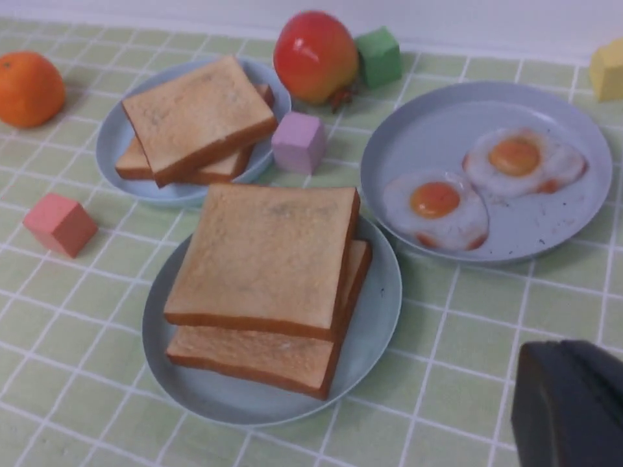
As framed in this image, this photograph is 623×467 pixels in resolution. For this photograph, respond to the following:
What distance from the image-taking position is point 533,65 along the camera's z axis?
534 mm

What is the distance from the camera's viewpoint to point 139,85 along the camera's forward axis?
594mm

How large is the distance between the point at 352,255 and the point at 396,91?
20.5cm

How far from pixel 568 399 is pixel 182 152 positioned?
17.73 inches

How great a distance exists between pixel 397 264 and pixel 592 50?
28.6 cm

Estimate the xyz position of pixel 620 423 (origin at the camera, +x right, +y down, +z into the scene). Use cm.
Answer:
(4.1, 2.5, 7.7)

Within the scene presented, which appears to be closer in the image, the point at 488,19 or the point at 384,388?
the point at 384,388

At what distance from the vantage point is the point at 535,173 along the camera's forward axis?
0.447 metres

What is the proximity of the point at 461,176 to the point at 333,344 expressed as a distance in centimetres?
17.8

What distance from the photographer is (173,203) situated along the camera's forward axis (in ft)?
1.627

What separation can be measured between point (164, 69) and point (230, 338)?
12.96 inches

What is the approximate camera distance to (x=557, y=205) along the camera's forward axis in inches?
17.01

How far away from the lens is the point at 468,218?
432mm

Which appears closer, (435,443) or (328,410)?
(435,443)

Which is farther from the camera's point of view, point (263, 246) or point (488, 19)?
point (488, 19)

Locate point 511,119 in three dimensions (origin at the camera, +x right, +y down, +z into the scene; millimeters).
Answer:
(167, -95, 491)

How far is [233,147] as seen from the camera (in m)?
0.507

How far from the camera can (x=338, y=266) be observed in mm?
387

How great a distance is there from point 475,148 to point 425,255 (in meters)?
0.109

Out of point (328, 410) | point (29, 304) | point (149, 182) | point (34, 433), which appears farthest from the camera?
point (149, 182)

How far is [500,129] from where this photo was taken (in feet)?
1.591

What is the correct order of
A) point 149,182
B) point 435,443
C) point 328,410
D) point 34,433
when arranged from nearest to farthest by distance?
1. point 435,443
2. point 328,410
3. point 34,433
4. point 149,182

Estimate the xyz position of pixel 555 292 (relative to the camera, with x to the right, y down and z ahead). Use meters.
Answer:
(0.163, 0.040, 0.391)
